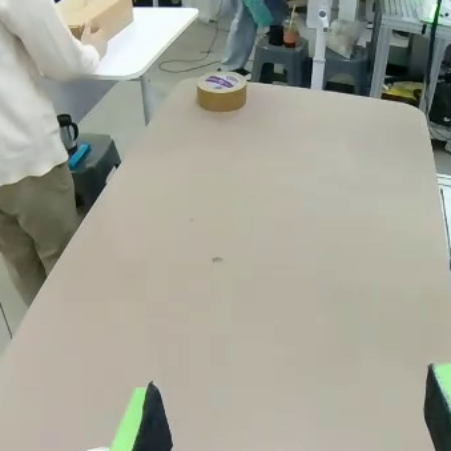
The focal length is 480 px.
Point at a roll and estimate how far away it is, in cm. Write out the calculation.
Pixel: (221, 91)
Edge pixels: (197, 92), (246, 92)
Size in pixels = 246 - 197 = 49 px
Real size ≈ 10.7 cm
Distance = focal length × real size / size in pixels = 480 × 10.7 / 49 = 104.8 cm
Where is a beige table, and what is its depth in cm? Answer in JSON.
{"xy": [278, 265], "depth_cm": 71.4}
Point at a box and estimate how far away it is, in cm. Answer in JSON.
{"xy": [93, 11], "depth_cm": 129.6}
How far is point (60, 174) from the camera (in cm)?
113.0
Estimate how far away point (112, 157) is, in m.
1.85
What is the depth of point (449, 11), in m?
2.17
